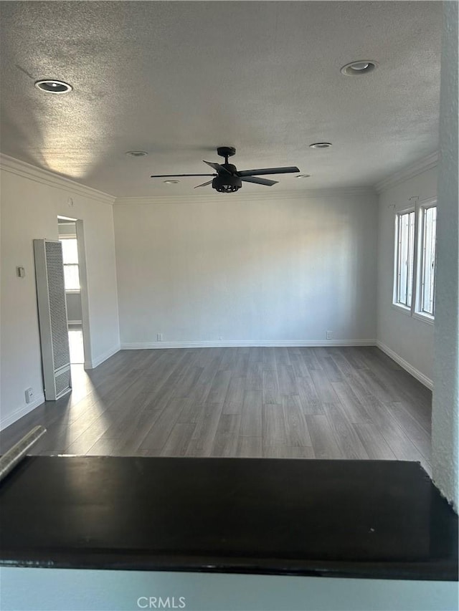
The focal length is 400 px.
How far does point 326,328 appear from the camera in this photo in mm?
6965

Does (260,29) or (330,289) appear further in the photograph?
(330,289)

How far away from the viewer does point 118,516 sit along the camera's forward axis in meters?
0.82

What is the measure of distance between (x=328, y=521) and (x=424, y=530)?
178 mm

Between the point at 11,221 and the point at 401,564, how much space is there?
14.5ft

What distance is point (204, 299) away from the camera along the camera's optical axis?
709 cm

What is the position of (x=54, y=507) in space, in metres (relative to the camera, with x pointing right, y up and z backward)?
(-0.37, -0.43, -0.86)

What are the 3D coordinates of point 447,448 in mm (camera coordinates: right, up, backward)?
(436, -287, -810)

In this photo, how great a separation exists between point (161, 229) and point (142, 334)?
1.89 meters

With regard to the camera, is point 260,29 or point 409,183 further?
point 409,183

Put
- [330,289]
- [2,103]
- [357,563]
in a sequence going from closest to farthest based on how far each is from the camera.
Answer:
1. [357,563]
2. [2,103]
3. [330,289]

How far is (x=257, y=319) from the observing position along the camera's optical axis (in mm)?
7047

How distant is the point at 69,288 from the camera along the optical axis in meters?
9.12

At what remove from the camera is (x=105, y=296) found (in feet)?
21.8

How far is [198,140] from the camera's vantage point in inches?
137

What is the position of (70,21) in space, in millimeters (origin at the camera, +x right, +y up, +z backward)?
(-654, 1172, -1663)

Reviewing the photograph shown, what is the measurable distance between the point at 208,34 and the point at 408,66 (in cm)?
112

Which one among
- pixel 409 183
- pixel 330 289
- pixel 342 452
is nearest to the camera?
pixel 342 452

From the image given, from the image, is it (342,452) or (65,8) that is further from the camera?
(342,452)

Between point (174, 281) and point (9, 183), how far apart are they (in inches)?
133

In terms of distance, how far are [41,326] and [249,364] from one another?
2870 mm

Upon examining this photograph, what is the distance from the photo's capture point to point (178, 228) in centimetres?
698

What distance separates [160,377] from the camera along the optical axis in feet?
18.0
